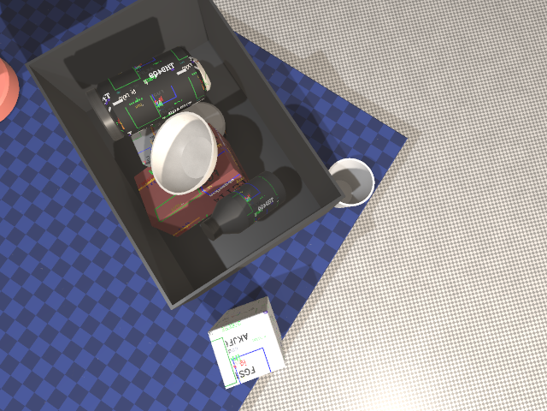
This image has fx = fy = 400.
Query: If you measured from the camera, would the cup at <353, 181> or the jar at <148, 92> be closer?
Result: Of the jar at <148, 92> and the cup at <353, 181>, the one nearer the lens is the jar.
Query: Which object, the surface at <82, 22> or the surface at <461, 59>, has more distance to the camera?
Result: Between the surface at <82, 22> and the surface at <461, 59>, the greater distance from the camera belongs to the surface at <461, 59>.
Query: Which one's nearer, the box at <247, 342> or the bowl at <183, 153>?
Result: In the depth comparison of the box at <247, 342> and the bowl at <183, 153>, the closer one is the box.
